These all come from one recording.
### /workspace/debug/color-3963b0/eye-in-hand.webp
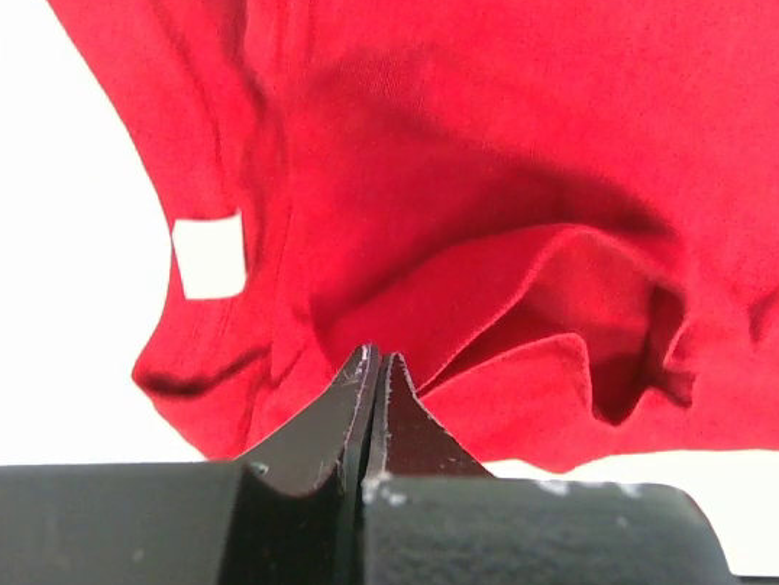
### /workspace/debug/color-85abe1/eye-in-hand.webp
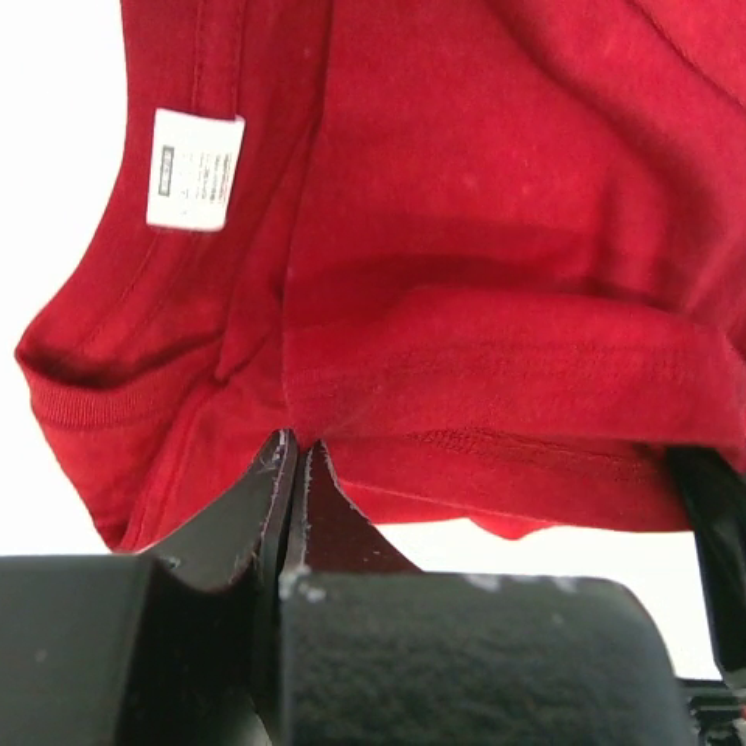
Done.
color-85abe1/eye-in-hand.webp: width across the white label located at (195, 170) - 2.0 cm.
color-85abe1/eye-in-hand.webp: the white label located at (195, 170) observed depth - 14.4 cm.
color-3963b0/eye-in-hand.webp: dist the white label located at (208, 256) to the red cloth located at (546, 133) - 11.4 cm.
